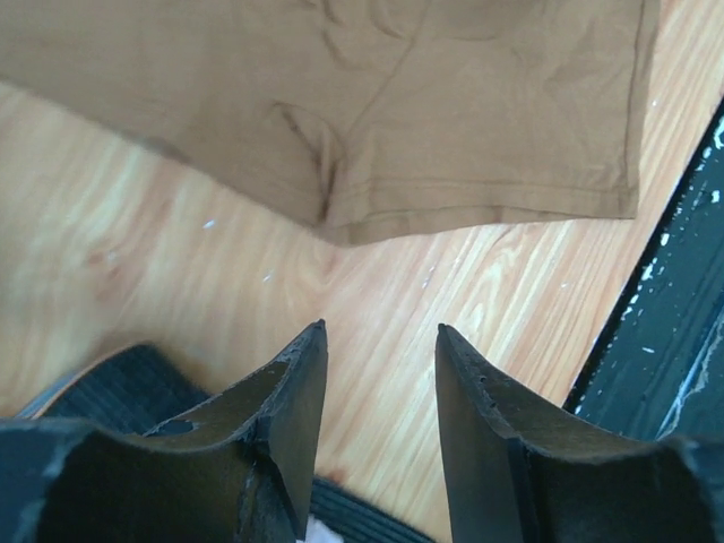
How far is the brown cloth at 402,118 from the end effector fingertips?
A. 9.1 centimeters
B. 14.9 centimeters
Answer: B.
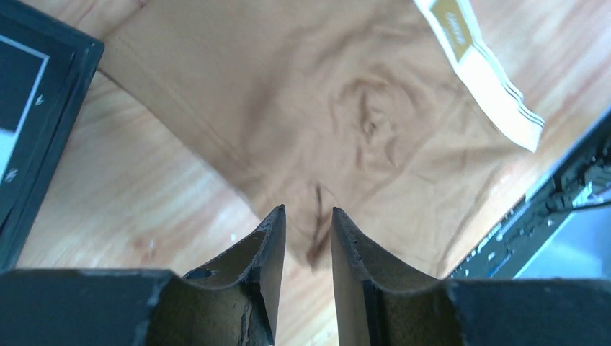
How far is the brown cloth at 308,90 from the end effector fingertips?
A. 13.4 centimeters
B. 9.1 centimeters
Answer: B.
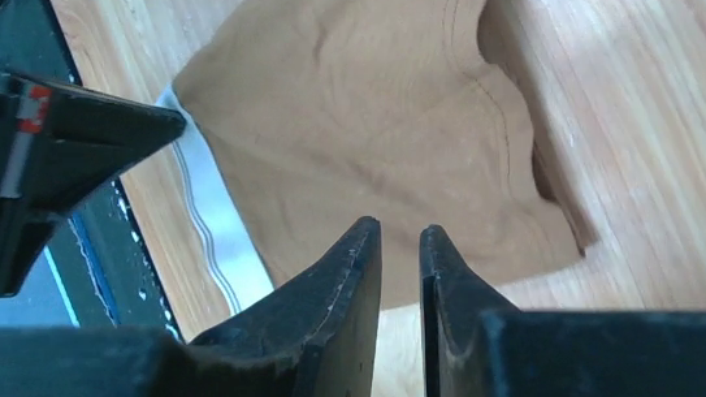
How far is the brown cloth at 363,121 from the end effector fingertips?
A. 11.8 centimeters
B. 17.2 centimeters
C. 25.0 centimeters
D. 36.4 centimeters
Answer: A.
